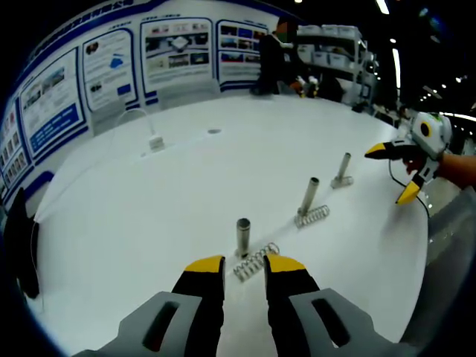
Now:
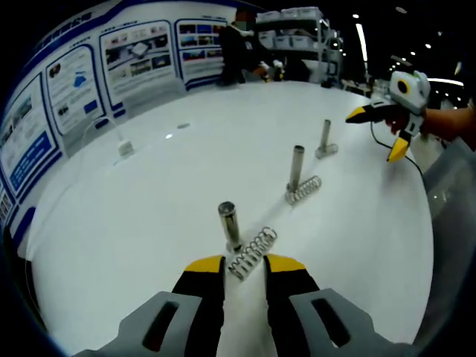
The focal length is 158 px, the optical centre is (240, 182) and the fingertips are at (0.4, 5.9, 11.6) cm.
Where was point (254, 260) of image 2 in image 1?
[255, 268]
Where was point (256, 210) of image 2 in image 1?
[266, 227]
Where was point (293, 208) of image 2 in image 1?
[299, 231]
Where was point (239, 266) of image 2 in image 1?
[243, 270]
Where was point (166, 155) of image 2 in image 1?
[193, 157]
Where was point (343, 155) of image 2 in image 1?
[358, 188]
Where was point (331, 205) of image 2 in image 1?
[333, 235]
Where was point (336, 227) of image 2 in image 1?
[333, 255]
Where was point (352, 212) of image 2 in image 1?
[351, 244]
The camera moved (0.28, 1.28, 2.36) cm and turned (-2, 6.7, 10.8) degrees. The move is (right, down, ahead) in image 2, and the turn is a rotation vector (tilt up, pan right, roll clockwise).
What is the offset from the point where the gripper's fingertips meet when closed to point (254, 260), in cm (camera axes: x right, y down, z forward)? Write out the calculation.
Same point in image 1: (255, 268)
Lens distortion: too large to triangulate
Depth ≈ 12.6 cm
Right of the camera ≈ 1.2 cm
Down from the camera ≈ 6.9 cm
Offset = (right, down, depth) − fingertips = (1.2, 6.9, 12.6) − (0.4, 5.9, 11.6) = (0.8, 1.0, 1.0) cm
Between the fingers? maybe
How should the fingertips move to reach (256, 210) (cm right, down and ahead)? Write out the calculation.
Same point in image 1: (266, 227)
Lens distortion: small
Corrected for the turn = (266, 227) rotated by (2, -6.7, -10.8) degrees = (254, 217)
Disparity in y = 217 − 210 = 7 px, too small to triangulate
Depth ≈ 17.0 cm
Right of the camera = (x − centre x) × depth ÷ focal length = (256 − 240) × 17.0 ÷ 158 = 1.7 cm
Down from the camera = (y − centre y) × depth ÷ focal length = (210 − 182) × 17.0 ÷ 158 = 3.0 cm
Offset = (right, down, depth) − fingertips = (1.7, 3.0, 17.0) − (0.4, 5.9, 11.6) = (1.3, -2.9, 5.4) cm
Between the fingers? no
